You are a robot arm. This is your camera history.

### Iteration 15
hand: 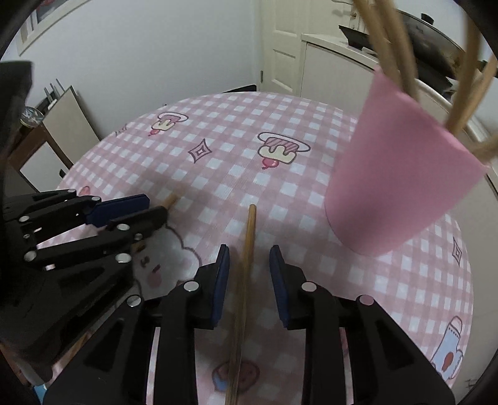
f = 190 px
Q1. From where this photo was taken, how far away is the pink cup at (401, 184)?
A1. 6.6 centimetres.

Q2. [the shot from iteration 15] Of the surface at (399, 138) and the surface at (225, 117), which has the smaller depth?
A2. The surface at (399, 138).

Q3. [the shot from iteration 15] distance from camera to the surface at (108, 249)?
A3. 7.8 centimetres.


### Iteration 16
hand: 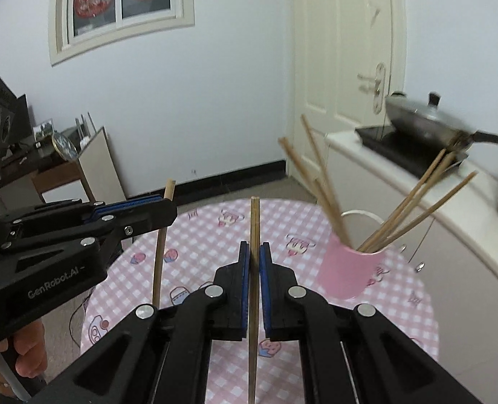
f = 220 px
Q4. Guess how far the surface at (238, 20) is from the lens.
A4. 115.4 centimetres.

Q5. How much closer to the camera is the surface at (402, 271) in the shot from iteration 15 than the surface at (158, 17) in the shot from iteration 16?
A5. 90.8 centimetres.

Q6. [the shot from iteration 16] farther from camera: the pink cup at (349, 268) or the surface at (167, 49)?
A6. The surface at (167, 49).

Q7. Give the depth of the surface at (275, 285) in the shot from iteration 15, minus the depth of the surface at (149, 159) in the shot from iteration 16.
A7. -142.3 centimetres.

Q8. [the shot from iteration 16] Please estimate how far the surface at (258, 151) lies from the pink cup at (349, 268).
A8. 163.9 centimetres.

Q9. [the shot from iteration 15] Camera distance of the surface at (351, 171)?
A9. 10.0 centimetres.

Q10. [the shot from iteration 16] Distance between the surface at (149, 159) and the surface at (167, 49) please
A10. 79.8 centimetres.

